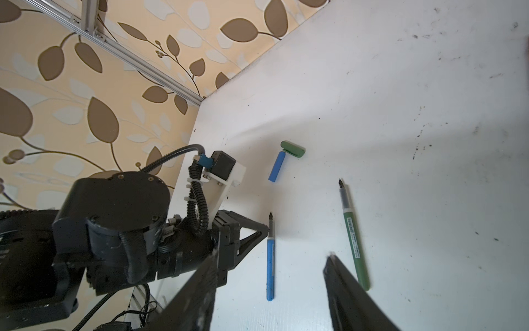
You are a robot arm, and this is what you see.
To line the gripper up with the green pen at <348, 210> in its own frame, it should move 10 centimetres right and 7 centimetres down.
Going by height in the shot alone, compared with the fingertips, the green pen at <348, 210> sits higher.
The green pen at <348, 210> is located 18 centimetres from the end effector's fingertips.
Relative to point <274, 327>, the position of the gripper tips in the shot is higher.
